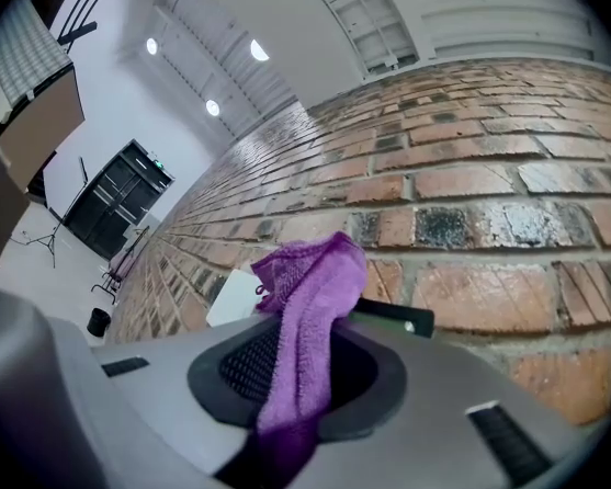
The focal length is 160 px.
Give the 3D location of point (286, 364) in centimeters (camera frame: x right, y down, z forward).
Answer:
(-0.9, 6.5, 8.0)

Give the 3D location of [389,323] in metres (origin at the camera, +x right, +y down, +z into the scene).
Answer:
(0.057, 0.054, 0.101)

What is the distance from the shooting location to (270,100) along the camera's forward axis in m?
3.52

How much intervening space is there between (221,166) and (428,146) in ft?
6.74

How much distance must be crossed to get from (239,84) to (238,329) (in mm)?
5812

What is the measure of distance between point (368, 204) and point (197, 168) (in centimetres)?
634.1

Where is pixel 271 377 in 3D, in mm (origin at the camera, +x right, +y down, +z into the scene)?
(-19, 77, 81)

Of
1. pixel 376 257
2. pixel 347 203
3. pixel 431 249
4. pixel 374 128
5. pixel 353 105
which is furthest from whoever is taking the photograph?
pixel 353 105

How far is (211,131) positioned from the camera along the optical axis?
465.9cm

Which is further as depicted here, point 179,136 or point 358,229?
point 179,136

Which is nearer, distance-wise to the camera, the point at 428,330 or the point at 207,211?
the point at 428,330

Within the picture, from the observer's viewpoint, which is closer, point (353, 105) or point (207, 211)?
point (353, 105)

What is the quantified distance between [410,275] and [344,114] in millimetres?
536

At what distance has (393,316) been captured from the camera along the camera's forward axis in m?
0.10

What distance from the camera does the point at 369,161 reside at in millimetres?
232

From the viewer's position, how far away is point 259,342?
2.96 inches

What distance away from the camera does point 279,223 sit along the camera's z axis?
268 mm

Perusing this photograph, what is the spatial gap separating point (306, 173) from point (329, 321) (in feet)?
0.98

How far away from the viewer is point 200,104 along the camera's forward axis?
4011 mm

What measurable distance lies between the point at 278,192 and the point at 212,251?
0.681 ft

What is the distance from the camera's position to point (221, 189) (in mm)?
761

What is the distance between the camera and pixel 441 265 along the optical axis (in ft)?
0.36

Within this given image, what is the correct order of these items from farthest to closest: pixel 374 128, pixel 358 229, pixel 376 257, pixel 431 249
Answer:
pixel 374 128, pixel 358 229, pixel 376 257, pixel 431 249
